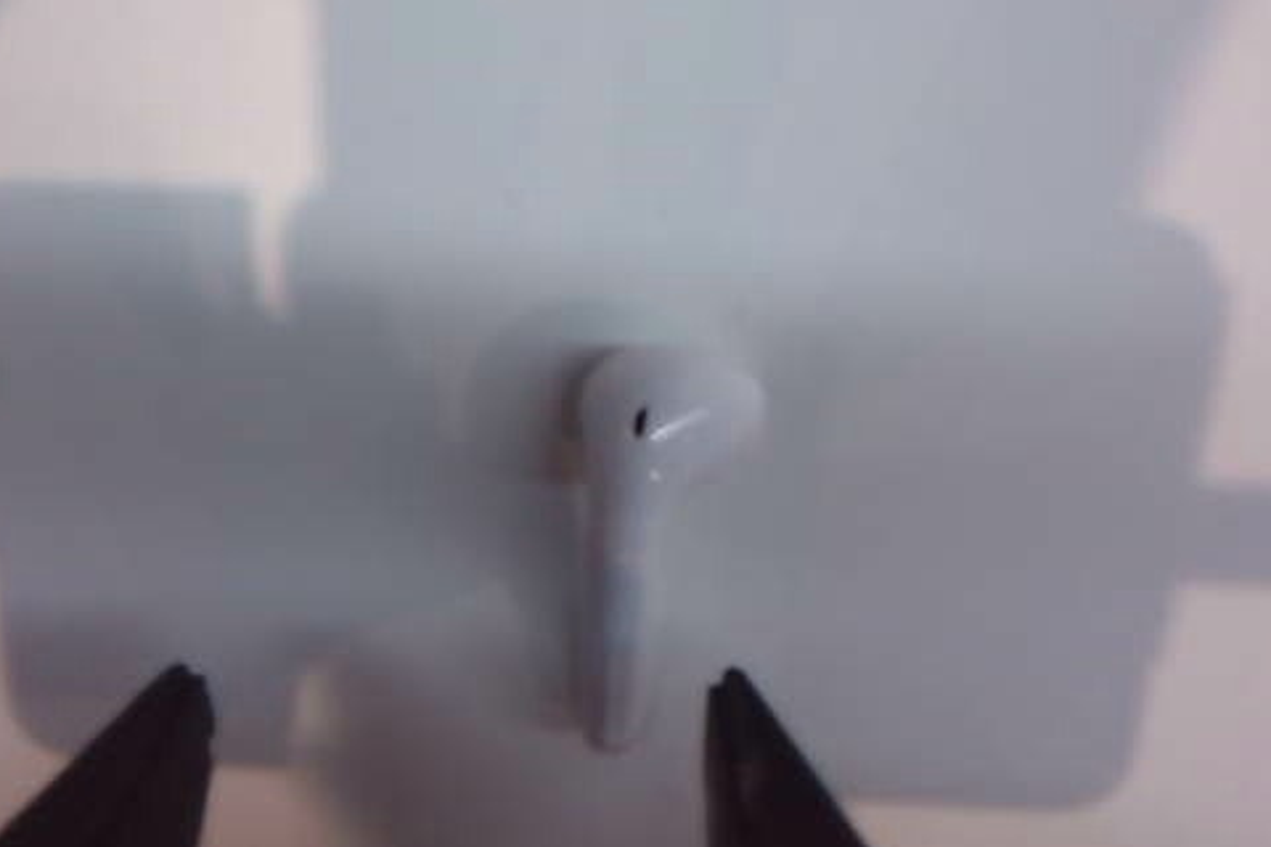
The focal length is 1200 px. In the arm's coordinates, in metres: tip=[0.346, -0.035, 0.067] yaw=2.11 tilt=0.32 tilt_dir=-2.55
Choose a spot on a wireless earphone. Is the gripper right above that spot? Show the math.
Wireless earphone: at (628, 520)
Spot straight below the gripper: (502, 533)
Error right in the picture ≈ 0.013 m
Error up in the picture ≈ 0.003 m
Picture right, in the arm's axes = (cos(yaw), sin(yaw)) = (cos(2.11), sin(2.11)) = (-0.513, 0.858)
Picture up, in the arm's axes = (-sin(yaw), cos(yaw)) = (-0.858, -0.513)
Move = error right × picture right + error up × picture up = 0.013 × (-0.513, 0.858) + 0.003 × (-0.858, -0.513) = (-0.009, 0.010) m
Target = tip + move = (0.346, -0.035) + (-0.009, 0.010) = (0.337, -0.025) m
Distance to move = √((-0.009)² + 0.010²) = 0.013 m
Lined up (within 0.02 m)? 0.013 < 0.02, so yes
